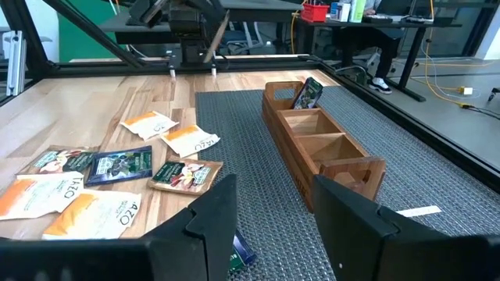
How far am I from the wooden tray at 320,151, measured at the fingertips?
239mm

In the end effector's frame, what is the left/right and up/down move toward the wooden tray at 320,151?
78mm to the right and 74mm down

